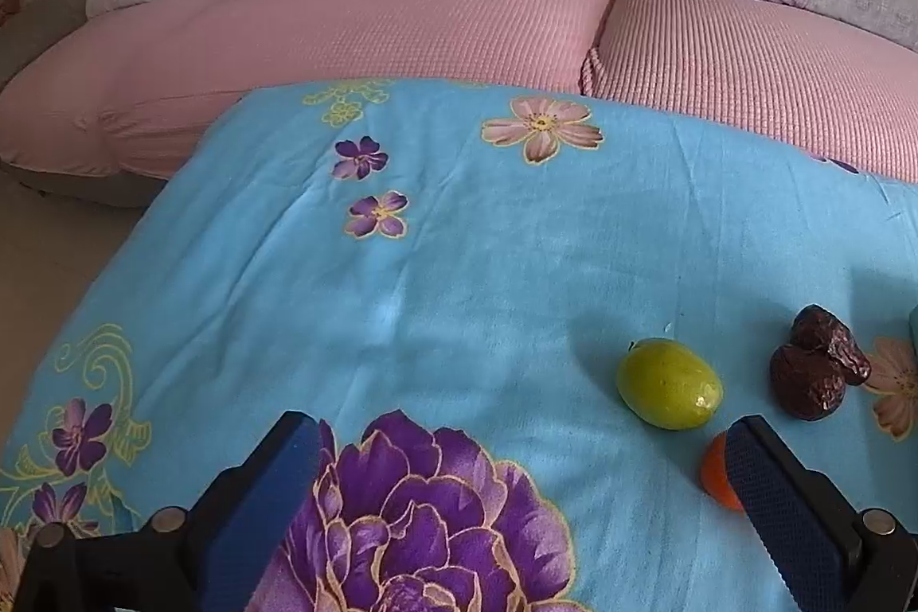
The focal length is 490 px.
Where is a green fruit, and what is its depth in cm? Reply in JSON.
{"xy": [667, 381], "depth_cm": 20.2}
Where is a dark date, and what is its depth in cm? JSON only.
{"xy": [809, 381], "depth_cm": 20.3}
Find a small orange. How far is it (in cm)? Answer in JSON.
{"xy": [707, 475], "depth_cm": 18.9}
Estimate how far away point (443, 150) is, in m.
0.337
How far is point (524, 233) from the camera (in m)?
0.290
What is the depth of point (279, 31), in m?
0.517
